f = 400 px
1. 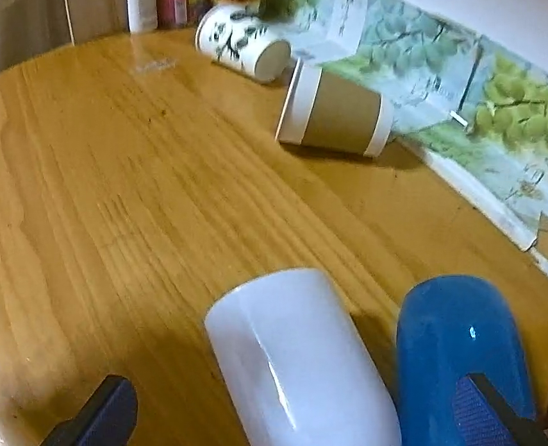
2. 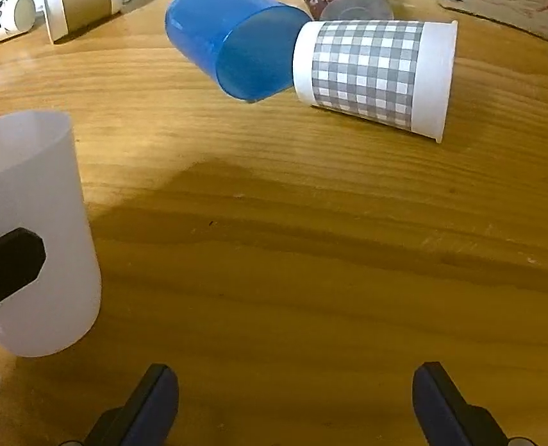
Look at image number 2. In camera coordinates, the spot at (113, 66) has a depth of 0.294 m.
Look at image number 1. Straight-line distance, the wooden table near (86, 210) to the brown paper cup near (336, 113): 0.195 m.
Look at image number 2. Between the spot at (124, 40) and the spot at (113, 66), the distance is 0.048 m.
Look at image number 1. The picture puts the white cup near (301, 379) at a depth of 0.145 m.
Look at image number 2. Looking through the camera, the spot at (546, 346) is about 0.143 m away.
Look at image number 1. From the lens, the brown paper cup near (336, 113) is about 0.282 m away.
